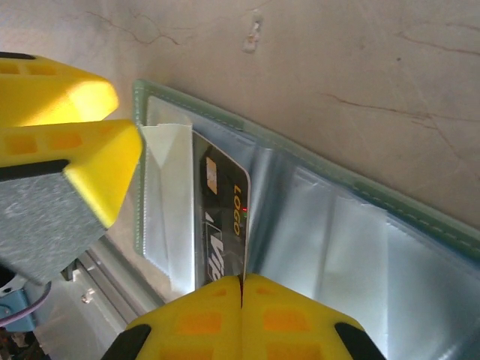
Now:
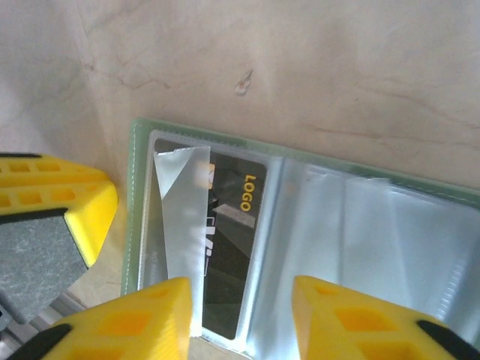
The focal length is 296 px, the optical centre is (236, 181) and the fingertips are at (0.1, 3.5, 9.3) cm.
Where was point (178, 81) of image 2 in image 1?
[186, 35]
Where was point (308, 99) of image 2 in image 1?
[331, 58]
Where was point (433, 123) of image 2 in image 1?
out of view
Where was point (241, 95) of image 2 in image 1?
[251, 53]
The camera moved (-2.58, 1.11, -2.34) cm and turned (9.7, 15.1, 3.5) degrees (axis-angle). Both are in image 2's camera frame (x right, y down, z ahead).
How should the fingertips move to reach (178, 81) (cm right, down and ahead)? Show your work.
Match in image 1: (186, 35)
Lens distortion: small
Corrected for the turn = (186, 35) rotated by (-9.7, -15.1, -3.5) degrees = (99, 89)
Disparity in x = 99 - 178 = -79 px
Pixels from centre = 99 - 236 = -137 px
Depth = (focal length * move right - pixels from centre * move ahead) / disparity = (296 * (-2.58) - (-137) * (-2.34)) / (-79) = (-763.68 - 320.58) / (-79) = -1084.26 / (-79) = 13.7 cm
Right of the camera = (x - centre x) * depth / focal length = (178 - 236) * 13.7 / 296 = -2.7 cm
Down from the camera = (y - centre y) * depth / focal length = (81 - 181) * 13.7 / 296 = -4.6 cm
From the fingertips = (right, down, depth) - fingertips = (-2.7, -4.6, 13.7) - (0.1, 3.5, 9.3) = (-2.8, -8.1, 4.4) cm
Between the fingers? no
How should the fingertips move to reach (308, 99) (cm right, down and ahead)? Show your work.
Match in image 1: (331, 58)
Lens distortion: small
Corrected for the turn = (331, 58) rotated by (-9.7, -15.1, -3.5) degrees = (242, 115)
Disparity in x = 242 - 308 = -66 px
Pixels from centre = 242 - 236 = 6 px
Depth = (focal length * move right - pixels from centre * move ahead) / disparity = (296 * (-2.58) - 6 * (-2.34)) / (-66) = (-763.68 - (-14.04)) / (-66) = -749.64 / (-66) = 11.4 cm
Right of the camera = (x - centre x) * depth / focal length = (308 - 236) * 11.4 / 296 = 2.8 cm
Down from the camera = (y - centre y) * depth / focal length = (99 - 181) * 11.4 / 296 = -3.2 cm
From the fingertips = (right, down, depth) - fingertips = (2.8, -3.2, 11.4) - (0.1, 3.5, 9.3) = (2.7, -6.7, 2.1) cm
Between the fingers? no
